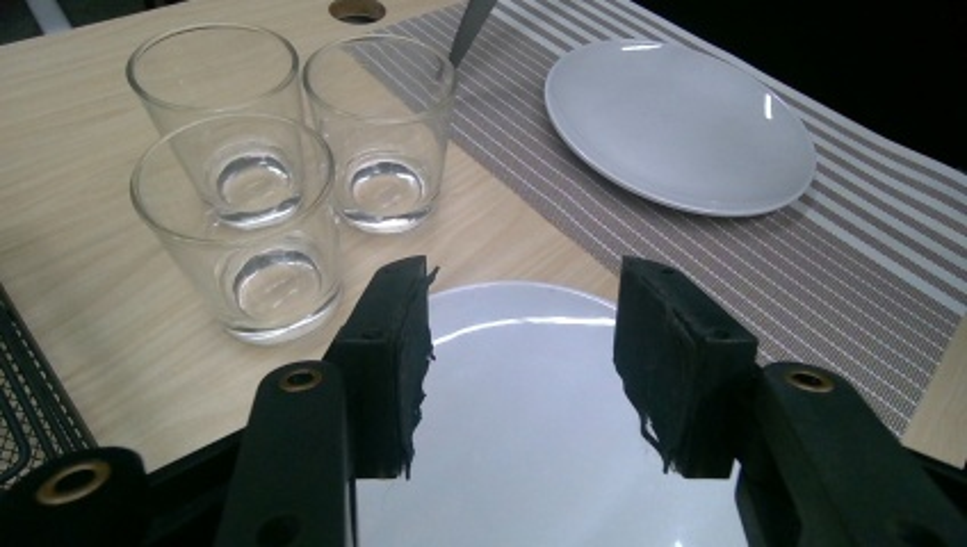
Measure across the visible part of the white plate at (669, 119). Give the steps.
True size ≈ 19.6 cm
Edges: (549, 80), (810, 175)
Size in the image = √((810 - 549)² + (175 - 80)²) = 278 px
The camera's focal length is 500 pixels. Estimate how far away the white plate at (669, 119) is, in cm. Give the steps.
Distance from the camera = focal length · true size / size in the image = 500 · 19.6 / 278 = 35.3 cm
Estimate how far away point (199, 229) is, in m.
0.23
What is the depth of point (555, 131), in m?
0.36
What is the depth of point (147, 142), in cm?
31.0
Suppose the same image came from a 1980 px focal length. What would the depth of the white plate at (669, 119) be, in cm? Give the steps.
Distance from the camera = focal length · true size / size in the image = 1980 · 19.6 / 278 = 139.6 cm
